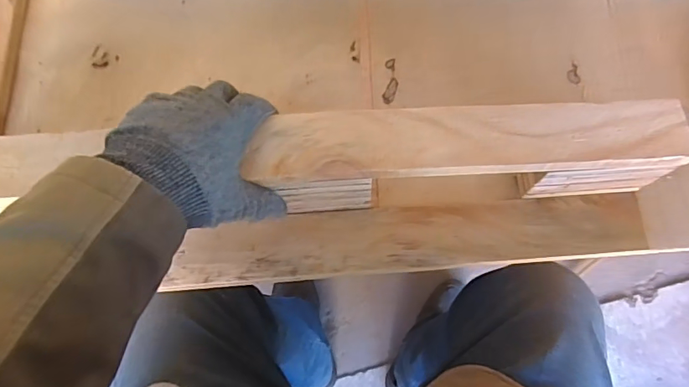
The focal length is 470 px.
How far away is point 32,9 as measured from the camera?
56.5cm

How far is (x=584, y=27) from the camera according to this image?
53.6 centimetres

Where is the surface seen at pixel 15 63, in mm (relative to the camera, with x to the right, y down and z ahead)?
(-365, -146, 544)

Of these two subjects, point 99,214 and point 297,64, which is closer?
point 99,214

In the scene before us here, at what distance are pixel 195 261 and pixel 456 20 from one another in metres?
0.395

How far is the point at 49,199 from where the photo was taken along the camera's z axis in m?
0.284

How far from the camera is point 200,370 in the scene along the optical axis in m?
0.524

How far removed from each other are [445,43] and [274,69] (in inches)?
7.83

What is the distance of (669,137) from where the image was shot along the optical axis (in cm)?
38.0

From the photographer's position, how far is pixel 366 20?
549 mm

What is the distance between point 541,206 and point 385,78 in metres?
0.217

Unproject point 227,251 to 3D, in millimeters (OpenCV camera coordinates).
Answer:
(-111, 56, 462)

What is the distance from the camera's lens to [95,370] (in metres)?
0.297

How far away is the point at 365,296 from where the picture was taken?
40.53 inches

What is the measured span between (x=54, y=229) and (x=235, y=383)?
31.4cm

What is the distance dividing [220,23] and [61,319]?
1.276 ft

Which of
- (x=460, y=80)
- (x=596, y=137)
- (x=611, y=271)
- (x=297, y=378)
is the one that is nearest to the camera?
(x=596, y=137)

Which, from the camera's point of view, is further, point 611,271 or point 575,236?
point 611,271

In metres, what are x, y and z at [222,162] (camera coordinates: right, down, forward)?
(-0.088, -0.023, 0.351)

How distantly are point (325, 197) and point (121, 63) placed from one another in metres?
0.300

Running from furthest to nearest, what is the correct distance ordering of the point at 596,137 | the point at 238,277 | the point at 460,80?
the point at 460,80
the point at 238,277
the point at 596,137

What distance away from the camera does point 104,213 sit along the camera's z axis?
28.7 cm

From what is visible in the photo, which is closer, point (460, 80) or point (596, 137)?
point (596, 137)
